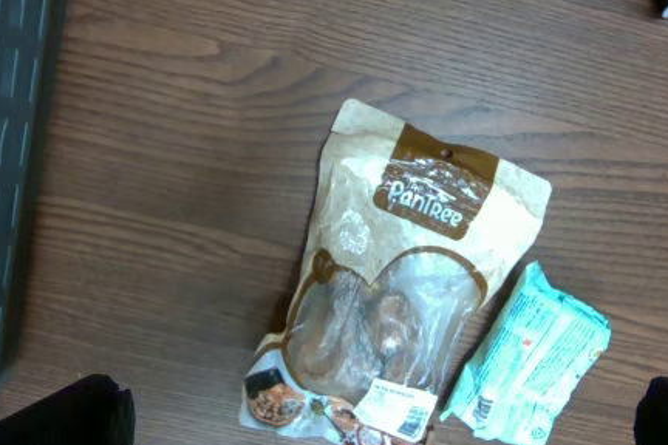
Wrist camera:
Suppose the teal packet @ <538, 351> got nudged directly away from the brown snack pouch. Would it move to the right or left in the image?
right
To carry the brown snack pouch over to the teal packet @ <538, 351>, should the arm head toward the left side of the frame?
no
